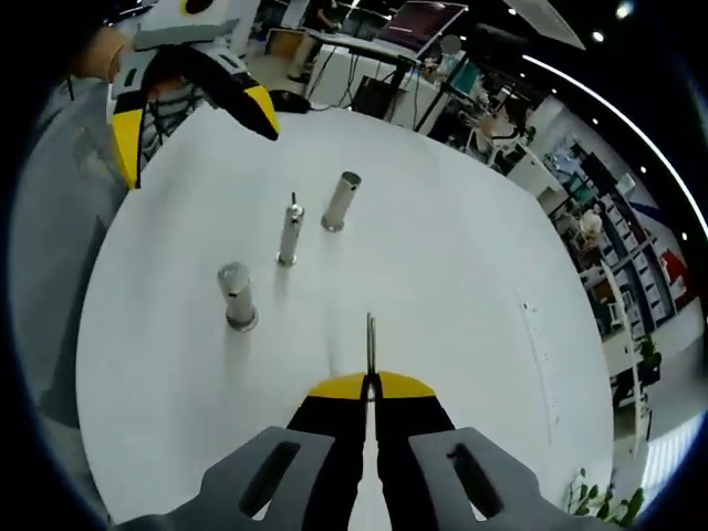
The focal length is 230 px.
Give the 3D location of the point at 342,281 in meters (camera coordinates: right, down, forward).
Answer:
(-0.021, 0.010, 0.220)

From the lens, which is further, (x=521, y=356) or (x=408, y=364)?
(x=521, y=356)

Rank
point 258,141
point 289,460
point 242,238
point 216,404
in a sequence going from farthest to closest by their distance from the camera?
point 258,141 → point 242,238 → point 216,404 → point 289,460

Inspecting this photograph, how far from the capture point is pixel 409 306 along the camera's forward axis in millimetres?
235

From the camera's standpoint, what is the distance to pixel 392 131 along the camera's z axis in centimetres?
47.0

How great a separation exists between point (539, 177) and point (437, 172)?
3203 mm

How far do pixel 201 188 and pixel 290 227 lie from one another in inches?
5.93

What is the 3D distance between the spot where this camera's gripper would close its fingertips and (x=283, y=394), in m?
0.075

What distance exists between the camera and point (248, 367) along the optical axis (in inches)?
5.84

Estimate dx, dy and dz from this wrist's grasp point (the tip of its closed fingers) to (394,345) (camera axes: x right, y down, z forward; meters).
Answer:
(0.023, 0.007, 0.080)

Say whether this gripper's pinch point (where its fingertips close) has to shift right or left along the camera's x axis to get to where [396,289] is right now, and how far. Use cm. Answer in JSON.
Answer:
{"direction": "right", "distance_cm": 2.8}

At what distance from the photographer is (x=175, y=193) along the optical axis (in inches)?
7.47

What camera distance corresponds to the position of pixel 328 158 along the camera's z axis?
0.316m

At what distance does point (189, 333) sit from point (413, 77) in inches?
84.09

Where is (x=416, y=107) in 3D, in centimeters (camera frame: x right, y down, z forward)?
(42.4, -134.2, 156.2)

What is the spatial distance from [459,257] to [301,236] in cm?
21.6

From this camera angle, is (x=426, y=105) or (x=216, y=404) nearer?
(x=216, y=404)

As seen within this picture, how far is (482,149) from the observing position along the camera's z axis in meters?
1.834

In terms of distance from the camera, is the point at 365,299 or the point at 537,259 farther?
the point at 537,259

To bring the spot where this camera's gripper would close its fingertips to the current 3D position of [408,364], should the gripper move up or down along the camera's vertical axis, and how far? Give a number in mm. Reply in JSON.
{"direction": "down", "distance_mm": 24}

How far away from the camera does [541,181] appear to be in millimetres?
2463

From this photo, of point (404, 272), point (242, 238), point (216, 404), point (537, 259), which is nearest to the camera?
point (216, 404)

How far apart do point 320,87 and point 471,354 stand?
2.076m

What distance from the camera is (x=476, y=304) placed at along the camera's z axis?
0.277 metres

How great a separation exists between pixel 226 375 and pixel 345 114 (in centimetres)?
52.1

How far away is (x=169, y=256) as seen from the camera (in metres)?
0.159

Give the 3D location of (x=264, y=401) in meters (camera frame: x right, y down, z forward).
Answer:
(-0.073, 0.095, 0.141)
